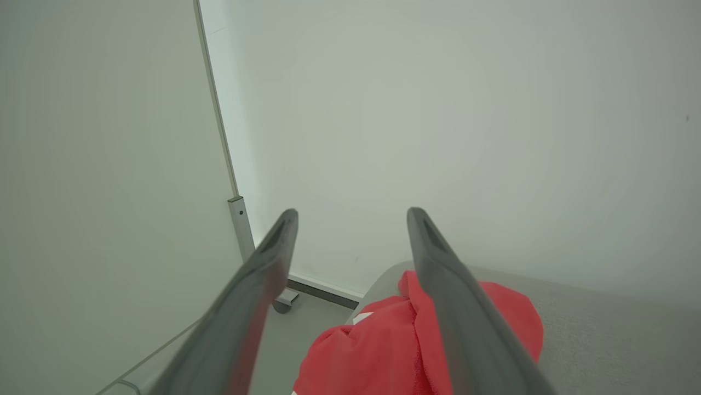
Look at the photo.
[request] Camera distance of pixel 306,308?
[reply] 85.6 cm.
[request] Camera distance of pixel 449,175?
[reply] 57.6 cm.
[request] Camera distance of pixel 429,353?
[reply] 23.3 cm.
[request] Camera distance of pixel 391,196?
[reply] 65.4 cm.
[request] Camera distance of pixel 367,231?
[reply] 71.8 cm.
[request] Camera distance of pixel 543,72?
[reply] 44.9 cm.
